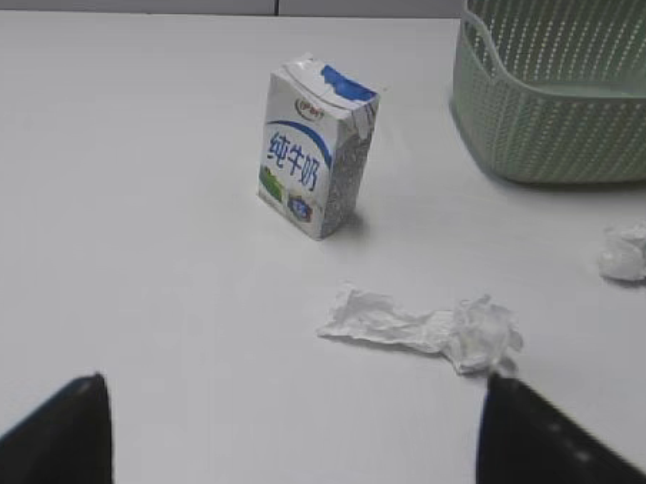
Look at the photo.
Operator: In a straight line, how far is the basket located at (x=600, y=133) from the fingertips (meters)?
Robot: approximately 0.419 meters
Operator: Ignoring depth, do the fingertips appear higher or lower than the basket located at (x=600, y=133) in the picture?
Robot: lower
